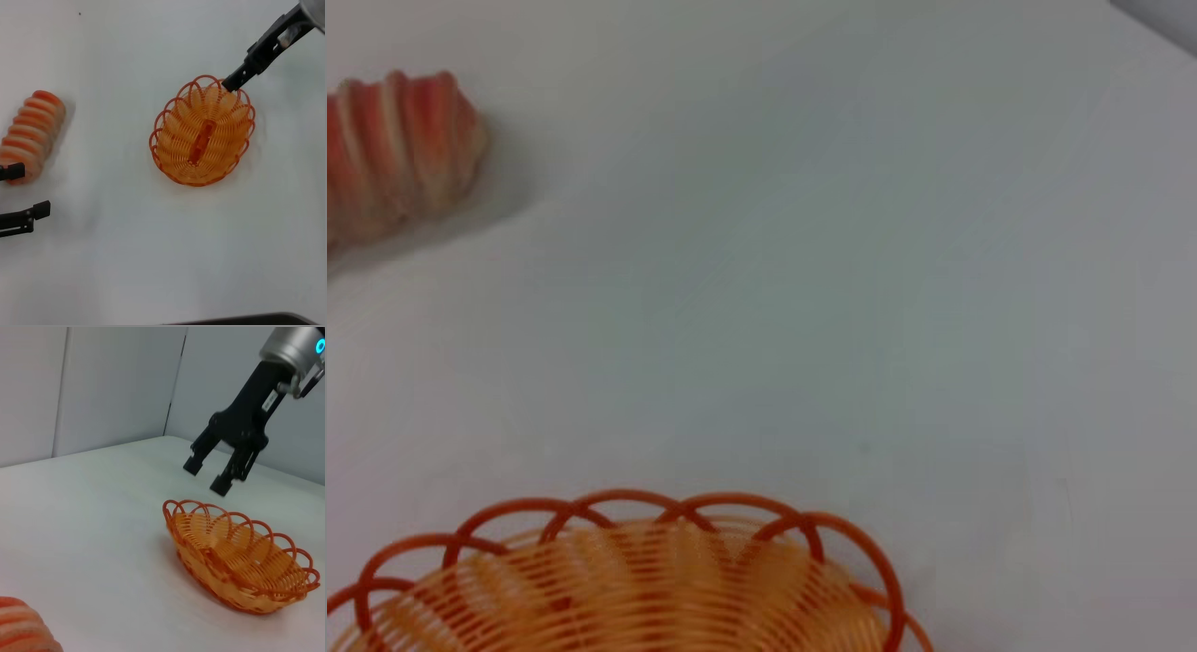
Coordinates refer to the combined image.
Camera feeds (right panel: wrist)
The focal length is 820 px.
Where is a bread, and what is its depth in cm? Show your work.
Position in the image: (395, 135)
Endpoints: (408, 77), (408, 225)
Size in pixels = 225 - 77 = 148 px
Physical size ≈ 5.9 cm
Depth = focal length × physical size / size in pixels = 820 × 5.9 / 148 = 32.7 cm
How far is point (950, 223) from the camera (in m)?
0.322
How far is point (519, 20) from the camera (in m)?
0.386
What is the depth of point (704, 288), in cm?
31.5
